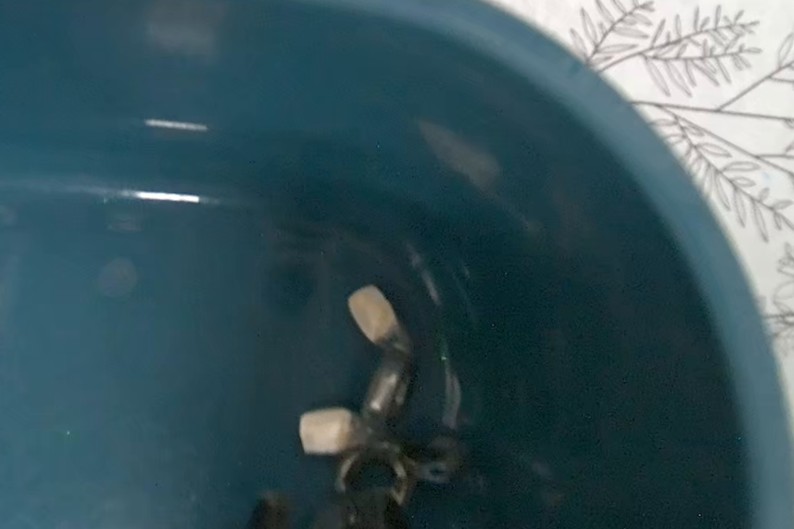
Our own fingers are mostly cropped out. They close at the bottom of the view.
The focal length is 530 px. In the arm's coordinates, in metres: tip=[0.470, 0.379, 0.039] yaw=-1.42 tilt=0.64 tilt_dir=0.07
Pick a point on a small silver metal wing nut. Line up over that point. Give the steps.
Small silver metal wing nut: pixel (382, 384)
Spot straight below the gripper: (324, 502)
Error right in the image ≈ 0.012 m
Error up in the image ≈ 0.023 m
Image right, in the arm's axes = (cos(yaw), sin(yaw)) = (cos(-1.42), sin(-1.42)) = (0.150, -0.989)
Image up, in the arm's axes = (-sin(yaw), cos(yaw)) = (0.989, 0.150)
Move = error right × image right + error up × image up = 0.012 × (0.150, -0.989) + 0.023 × (0.989, 0.150) = (0.025, -0.008) m
Goal = tip + move = (0.470, 0.379) + (0.025, -0.008) = (0.495, 0.371) m
Length of the move = √(0.025² + (-0.008)²) = 0.026 m
Lined up already (within 0.02 m)? 0.026 ≥ 0.02, so no
